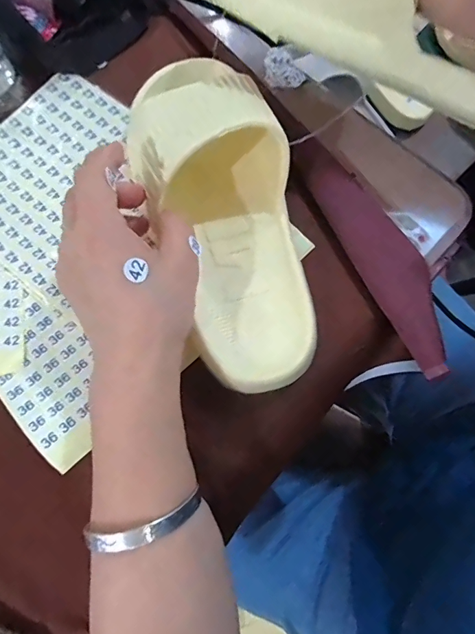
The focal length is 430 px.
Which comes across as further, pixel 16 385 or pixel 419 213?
pixel 419 213

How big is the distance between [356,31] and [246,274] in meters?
0.164

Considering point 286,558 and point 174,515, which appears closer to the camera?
point 174,515

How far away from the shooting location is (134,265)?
22.8 cm

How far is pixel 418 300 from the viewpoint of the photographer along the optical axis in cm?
29.2

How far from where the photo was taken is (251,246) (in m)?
0.297

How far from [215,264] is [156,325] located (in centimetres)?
7.8

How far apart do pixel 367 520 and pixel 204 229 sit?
0.978 feet

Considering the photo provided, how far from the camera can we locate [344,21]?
0.266 metres

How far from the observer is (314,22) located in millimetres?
269

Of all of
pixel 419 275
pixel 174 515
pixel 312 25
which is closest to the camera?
pixel 174 515

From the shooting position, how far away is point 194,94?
29.8cm

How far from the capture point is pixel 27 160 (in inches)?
13.67

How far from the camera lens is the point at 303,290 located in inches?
11.15

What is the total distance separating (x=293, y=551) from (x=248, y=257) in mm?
324

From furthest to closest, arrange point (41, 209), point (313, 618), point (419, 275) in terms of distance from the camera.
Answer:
point (313, 618) → point (41, 209) → point (419, 275)

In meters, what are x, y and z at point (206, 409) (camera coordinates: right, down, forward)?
(-0.020, 0.059, 0.275)

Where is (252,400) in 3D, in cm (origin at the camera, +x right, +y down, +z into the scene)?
(1.0, 5.6, 28.5)

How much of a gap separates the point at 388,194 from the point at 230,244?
5.20 inches

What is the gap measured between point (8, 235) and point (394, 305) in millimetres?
282

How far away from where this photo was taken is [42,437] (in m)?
0.274

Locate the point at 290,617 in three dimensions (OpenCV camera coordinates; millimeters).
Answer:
(55, 312, 437)
